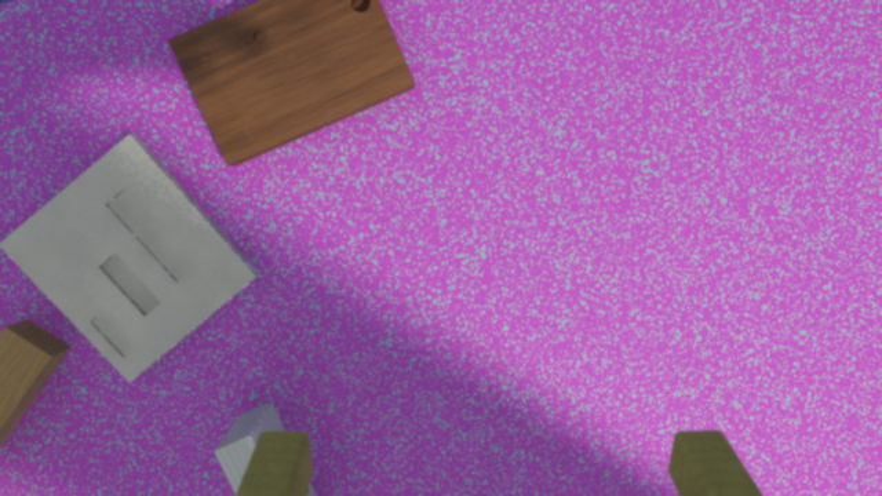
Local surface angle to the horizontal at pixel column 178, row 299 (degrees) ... 0 degrees
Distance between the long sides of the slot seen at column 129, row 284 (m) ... 0.015 m
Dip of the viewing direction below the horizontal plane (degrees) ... 83 degrees
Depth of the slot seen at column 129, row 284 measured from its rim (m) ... 0.005 m
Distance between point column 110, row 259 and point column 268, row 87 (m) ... 0.154 m
